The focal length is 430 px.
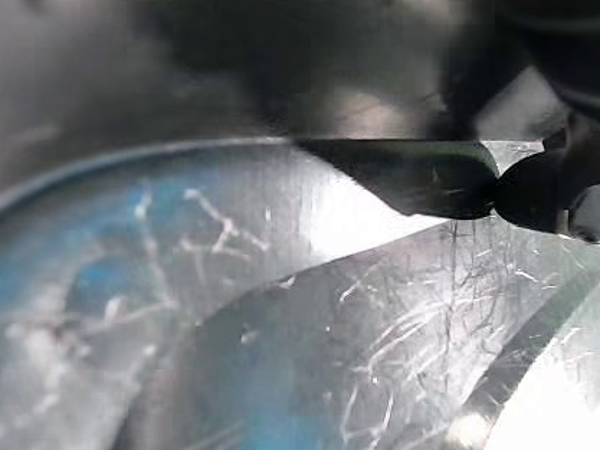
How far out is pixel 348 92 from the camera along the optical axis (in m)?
0.08

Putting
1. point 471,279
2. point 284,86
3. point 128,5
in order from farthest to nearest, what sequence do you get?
point 471,279 → point 284,86 → point 128,5

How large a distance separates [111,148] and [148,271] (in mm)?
23

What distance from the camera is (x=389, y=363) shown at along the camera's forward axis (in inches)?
4.23

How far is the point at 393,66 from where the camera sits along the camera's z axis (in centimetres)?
7.7

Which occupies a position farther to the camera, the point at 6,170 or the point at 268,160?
the point at 268,160

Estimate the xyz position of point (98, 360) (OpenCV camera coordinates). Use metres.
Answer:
(-0.034, 0.023, 0.082)

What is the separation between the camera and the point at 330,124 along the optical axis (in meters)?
0.09

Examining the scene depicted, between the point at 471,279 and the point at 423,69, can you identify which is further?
the point at 471,279

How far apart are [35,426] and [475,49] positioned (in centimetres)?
9.9

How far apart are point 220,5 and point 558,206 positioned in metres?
0.09

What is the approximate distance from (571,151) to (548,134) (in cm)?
2.0

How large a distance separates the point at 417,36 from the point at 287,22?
0.077 feet

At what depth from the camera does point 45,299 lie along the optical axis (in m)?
0.08

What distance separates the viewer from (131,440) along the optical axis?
0.271 ft

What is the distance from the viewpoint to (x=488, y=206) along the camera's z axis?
0.368ft

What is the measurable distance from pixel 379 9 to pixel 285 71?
18 mm

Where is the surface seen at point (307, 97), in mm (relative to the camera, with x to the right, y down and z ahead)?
(1, -24, 80)

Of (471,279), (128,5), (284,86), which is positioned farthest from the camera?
(471,279)

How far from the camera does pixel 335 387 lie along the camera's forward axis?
0.336 ft

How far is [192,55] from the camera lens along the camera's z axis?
0.06 m

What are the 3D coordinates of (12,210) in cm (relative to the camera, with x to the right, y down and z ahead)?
(-4.2, -0.2, 7.3)
